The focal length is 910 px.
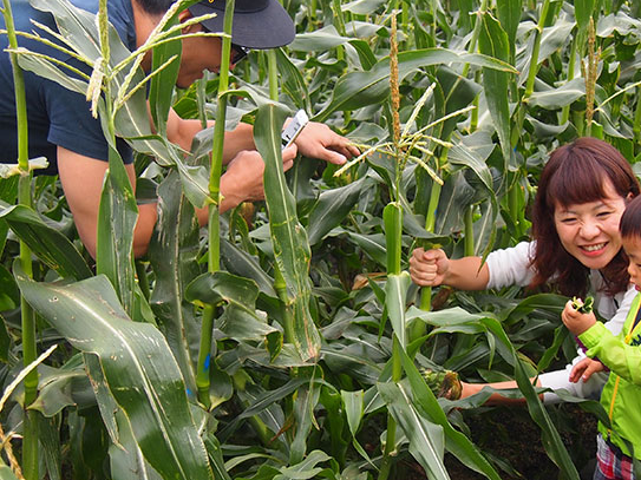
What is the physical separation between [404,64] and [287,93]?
1164 millimetres

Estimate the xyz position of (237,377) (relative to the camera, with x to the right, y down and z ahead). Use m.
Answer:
(-0.22, 0.37, 2.48)

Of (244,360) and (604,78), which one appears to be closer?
(244,360)

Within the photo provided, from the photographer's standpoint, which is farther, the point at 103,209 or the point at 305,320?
the point at 305,320

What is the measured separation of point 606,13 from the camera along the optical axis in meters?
3.86

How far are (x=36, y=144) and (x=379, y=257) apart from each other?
0.99m

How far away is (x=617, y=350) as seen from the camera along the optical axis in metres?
2.21

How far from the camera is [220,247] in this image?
2321 millimetres

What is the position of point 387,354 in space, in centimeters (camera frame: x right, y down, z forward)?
(19, 33, 261)

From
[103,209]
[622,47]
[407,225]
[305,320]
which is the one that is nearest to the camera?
[103,209]

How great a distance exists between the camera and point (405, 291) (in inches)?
81.3

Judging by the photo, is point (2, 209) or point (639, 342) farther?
point (639, 342)

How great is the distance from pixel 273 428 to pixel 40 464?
646mm

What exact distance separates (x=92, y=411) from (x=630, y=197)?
156 centimetres

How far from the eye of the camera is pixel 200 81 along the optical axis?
2571mm

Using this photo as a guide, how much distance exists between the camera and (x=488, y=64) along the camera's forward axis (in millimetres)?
2329

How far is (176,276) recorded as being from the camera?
2.11 m

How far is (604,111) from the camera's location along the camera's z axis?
3.41 metres

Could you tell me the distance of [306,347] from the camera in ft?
6.90

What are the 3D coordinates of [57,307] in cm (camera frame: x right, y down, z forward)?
(-46, 12, 165)

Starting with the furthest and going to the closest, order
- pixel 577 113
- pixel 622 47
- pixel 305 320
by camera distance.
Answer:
1. pixel 622 47
2. pixel 577 113
3. pixel 305 320

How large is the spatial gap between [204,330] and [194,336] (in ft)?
0.09

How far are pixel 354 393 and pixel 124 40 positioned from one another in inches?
40.7
